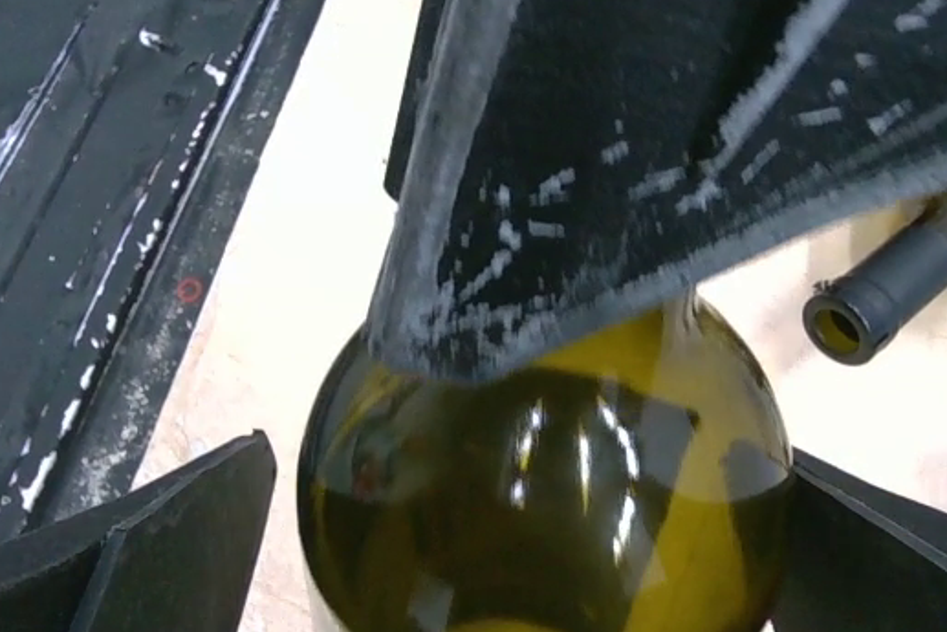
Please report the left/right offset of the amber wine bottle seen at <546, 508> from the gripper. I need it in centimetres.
right by 0.5
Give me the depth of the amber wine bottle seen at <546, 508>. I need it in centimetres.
8.7
